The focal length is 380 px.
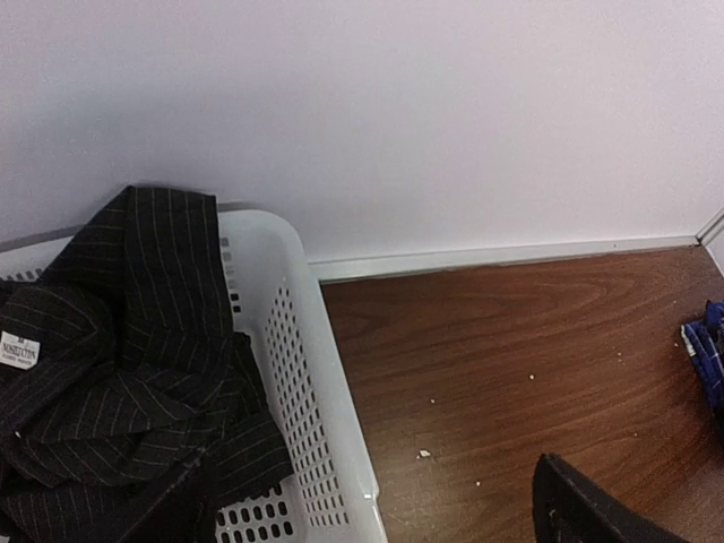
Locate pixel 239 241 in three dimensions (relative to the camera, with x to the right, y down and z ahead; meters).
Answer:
(-0.093, -0.029, 0.257)

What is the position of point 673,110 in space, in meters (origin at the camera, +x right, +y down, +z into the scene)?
(0.339, -0.194, 0.304)

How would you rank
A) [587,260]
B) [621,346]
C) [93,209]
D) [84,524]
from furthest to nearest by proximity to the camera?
[587,260], [621,346], [93,209], [84,524]

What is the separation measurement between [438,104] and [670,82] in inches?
10.56

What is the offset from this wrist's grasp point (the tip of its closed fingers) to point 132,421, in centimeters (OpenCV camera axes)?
(-15.0, 3.3, 10.2)

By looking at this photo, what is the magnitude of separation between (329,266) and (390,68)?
20.2 centimetres

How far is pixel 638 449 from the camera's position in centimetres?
31.7

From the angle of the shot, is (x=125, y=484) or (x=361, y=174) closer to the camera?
(x=125, y=484)

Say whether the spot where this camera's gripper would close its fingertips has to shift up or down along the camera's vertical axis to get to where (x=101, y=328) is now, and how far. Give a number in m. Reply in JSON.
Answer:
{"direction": "up", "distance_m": 0.023}

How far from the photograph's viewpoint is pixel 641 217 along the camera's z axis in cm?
47.6

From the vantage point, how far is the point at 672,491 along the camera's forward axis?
0.292m

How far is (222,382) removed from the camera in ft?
0.735

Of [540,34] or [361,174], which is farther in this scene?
[361,174]

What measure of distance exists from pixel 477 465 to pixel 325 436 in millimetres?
166

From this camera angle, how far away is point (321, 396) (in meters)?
0.199

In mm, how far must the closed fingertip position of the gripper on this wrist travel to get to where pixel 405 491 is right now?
210

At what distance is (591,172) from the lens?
36.4cm

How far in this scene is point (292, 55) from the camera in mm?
205

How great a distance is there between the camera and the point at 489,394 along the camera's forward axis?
1.075 feet

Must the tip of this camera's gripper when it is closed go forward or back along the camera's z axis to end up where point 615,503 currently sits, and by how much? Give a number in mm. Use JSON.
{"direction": "back", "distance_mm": 32}

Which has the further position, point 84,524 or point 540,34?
point 540,34

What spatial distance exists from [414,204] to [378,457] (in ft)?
0.732

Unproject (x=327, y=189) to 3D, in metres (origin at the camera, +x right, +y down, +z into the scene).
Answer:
(-0.036, -0.077, 0.305)

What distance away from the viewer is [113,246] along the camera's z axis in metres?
0.220

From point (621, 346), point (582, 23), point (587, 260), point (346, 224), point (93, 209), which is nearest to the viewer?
point (582, 23)

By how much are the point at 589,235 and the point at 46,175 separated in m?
0.616

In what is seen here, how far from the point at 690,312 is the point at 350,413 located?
576 millimetres
